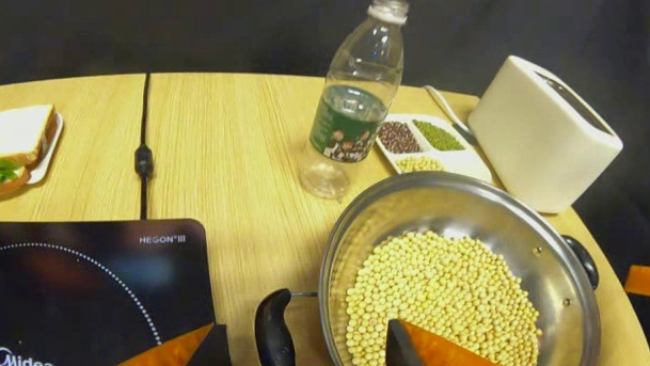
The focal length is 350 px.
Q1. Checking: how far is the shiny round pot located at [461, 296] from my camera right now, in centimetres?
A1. It's about 27.9 cm away.

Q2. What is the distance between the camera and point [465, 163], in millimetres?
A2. It's about 439 mm away.

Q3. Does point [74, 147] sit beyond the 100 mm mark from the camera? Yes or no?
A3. yes

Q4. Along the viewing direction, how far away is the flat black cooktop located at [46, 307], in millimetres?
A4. Approximately 151 mm.

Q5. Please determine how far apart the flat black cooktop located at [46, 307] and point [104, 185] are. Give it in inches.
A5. Estimated: 6.9 in.

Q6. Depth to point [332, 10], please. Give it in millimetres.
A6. Roughly 527 mm from the viewpoint.

